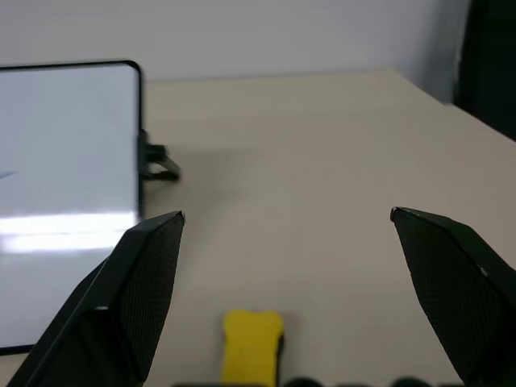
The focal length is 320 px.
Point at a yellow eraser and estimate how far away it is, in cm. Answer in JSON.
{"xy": [253, 334], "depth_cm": 18.4}
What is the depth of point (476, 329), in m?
0.066
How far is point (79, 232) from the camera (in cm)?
21.5
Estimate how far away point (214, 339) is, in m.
0.200
